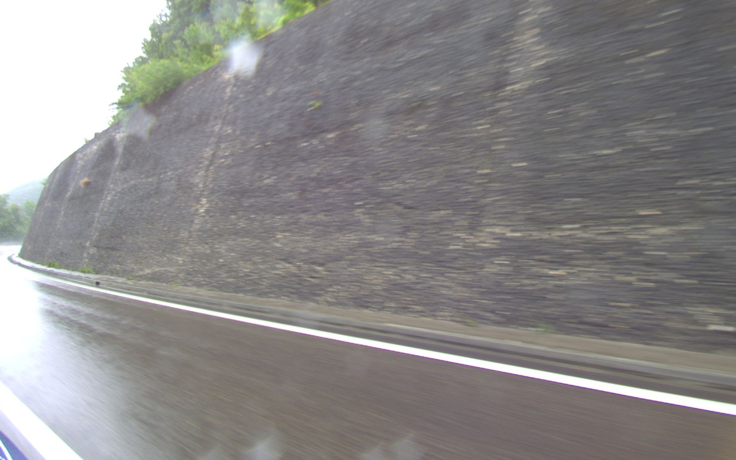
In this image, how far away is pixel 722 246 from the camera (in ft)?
17.5

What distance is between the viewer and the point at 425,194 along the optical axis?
814 cm

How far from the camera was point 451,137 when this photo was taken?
26.7ft

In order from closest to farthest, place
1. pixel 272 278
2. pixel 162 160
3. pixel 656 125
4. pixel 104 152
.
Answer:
pixel 656 125, pixel 272 278, pixel 162 160, pixel 104 152

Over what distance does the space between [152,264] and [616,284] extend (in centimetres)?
1394

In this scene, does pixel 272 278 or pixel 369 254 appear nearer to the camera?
pixel 369 254

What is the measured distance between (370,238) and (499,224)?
2.57m

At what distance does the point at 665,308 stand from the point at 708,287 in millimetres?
504

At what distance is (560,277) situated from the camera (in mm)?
6286

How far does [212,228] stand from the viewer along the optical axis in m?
12.6

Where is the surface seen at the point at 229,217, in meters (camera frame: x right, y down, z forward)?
(-3.97, -0.36, 12.15)

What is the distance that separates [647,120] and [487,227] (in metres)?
2.57

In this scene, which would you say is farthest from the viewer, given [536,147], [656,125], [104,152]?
[104,152]

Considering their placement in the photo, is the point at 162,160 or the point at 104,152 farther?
the point at 104,152

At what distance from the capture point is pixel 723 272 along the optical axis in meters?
5.24

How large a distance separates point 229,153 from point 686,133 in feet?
37.0

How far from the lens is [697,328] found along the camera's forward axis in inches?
206

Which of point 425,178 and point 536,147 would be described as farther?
point 425,178

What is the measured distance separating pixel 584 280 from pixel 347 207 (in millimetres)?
4786

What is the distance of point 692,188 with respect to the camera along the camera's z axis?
567 cm

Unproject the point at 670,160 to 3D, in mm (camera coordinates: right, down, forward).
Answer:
(3958, -888, 5895)

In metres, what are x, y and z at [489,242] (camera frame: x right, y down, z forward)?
(1.94, 0.19, 7.10)

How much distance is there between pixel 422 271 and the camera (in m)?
7.72
